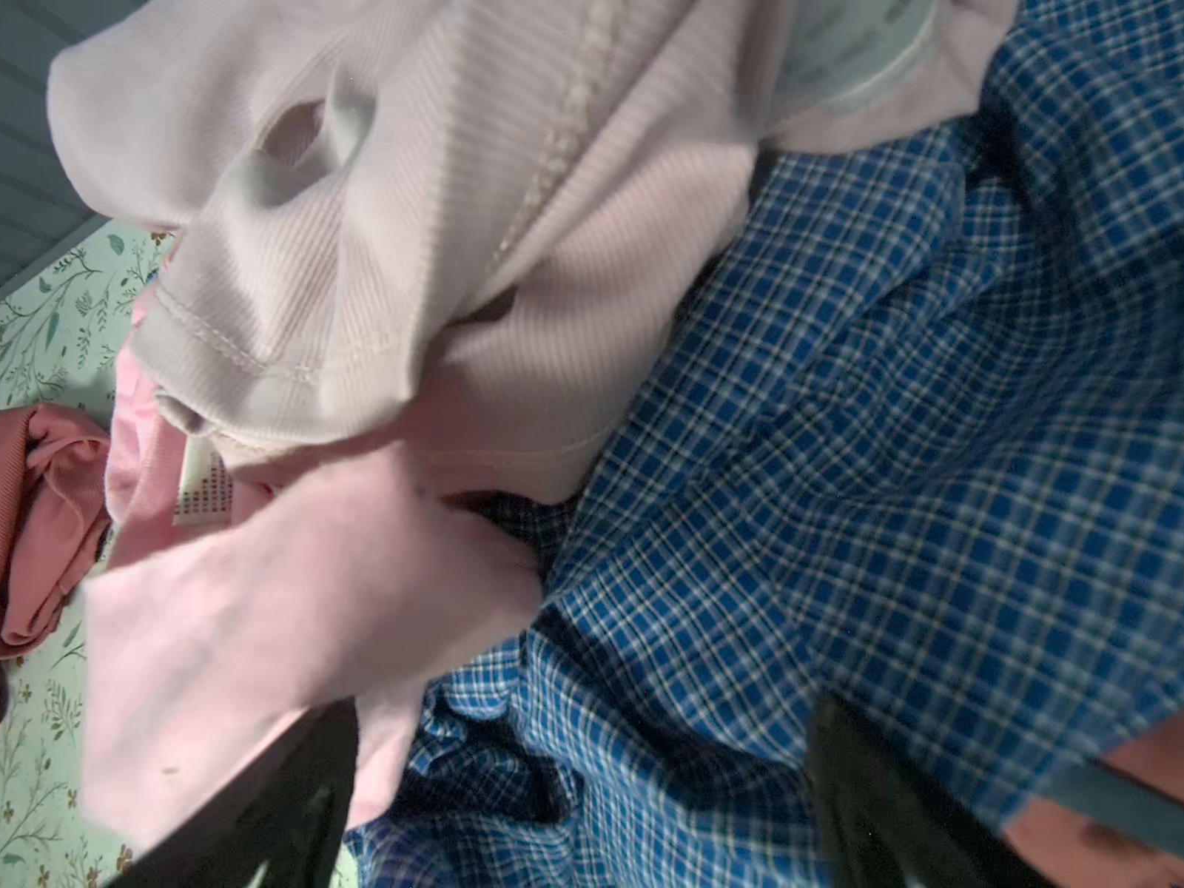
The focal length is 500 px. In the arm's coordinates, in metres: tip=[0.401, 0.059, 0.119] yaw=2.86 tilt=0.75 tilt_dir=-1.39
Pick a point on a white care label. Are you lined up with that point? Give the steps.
White care label: at (858, 41)
Spot straight below the gripper: (638, 672)
Gap right in the picture ≈ 0.056 m
Gap up in the picture ≈ 0.114 m
Picture right, in the arm's axes = (cos(yaw), sin(yaw)) = (cos(2.86), sin(2.86)) = (-0.961, 0.278)
Picture up, in the arm's axes = (-sin(yaw), cos(yaw)) = (-0.278, -0.961)
Move = gap right * picture right + gap up * picture up = 0.056 * (-0.961, 0.278) + 0.114 * (-0.278, -0.961) = (-0.086, -0.094) m
Goal = tip + move = (0.401, 0.059) + (-0.086, -0.094) = (0.315, -0.035) m
Length of the move = sqrt((-0.086)^2 + (-0.094)^2) = 0.127 m
Lined up (within 0.02 m)? 0.127 >= 0.02, so no
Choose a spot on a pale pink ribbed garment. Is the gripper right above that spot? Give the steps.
Pale pink ribbed garment: at (448, 186)
Spot straight below the gripper: (638, 672)
Gap right in the picture ≈ 0.003 m
Gap up in the picture ≈ 0.072 m
Picture right, in the arm's axes = (cos(yaw), sin(yaw)) = (cos(2.86), sin(2.86)) = (-0.961, 0.278)
Picture up, in the arm's axes = (-sin(yaw), cos(yaw)) = (-0.278, -0.961)
Move = gap right * picture right + gap up * picture up = 0.003 * (-0.961, 0.278) + 0.072 * (-0.278, -0.961) = (-0.023, -0.068) m
Goal = tip + move = (0.401, 0.059) + (-0.023, -0.068) = (0.378, -0.009) m
Length of the move = sqrt((-0.023)^2 + (-0.068)^2) = 0.072 m
Lined up (within 0.02 m)? 0.072 >= 0.02, so no
